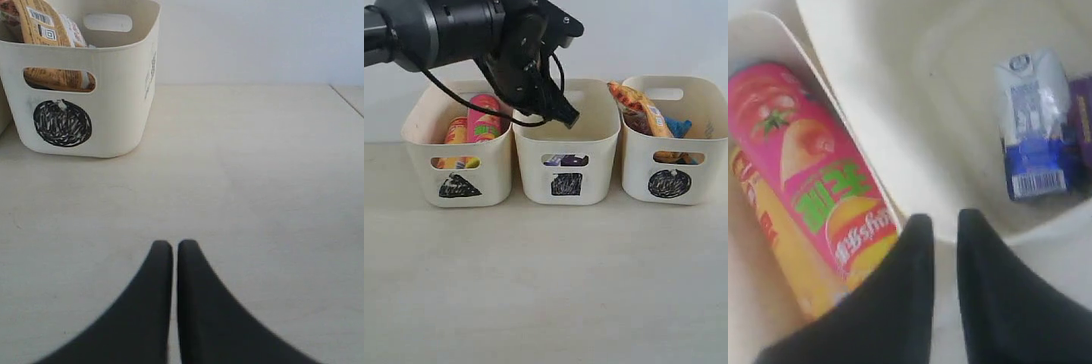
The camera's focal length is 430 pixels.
Q: Which object, the point at (975, 231) or the point at (786, 31), has more distance to the camera?
A: The point at (786, 31)
Q: what depth is the point at (1066, 281) at
A: 11.6 inches
Q: Looking at this photo, what's the depth of the point at (1067, 53)?
A: 12.8 inches
Q: How far away does the point at (745, 137) sit from the point where this was shot?
A: 12.1 inches
Q: Kindly provide the distance between the point at (857, 264) and the point at (1067, 53).
A: 8.8 inches
Q: The point at (1001, 160) and the point at (786, 31): distance?
A: 7.0 inches
